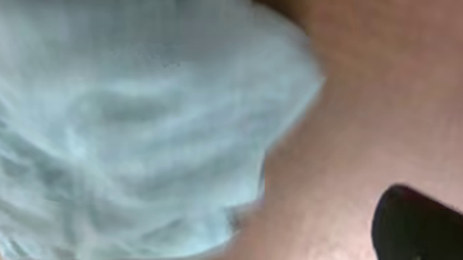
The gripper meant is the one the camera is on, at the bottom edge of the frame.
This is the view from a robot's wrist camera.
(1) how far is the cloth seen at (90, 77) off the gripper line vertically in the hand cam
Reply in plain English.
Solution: About 1.7 cm up.
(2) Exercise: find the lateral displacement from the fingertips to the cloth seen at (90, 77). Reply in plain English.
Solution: Estimate: 3.2 cm left.
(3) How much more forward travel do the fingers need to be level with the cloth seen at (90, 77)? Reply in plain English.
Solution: That'd be 6.7 cm.
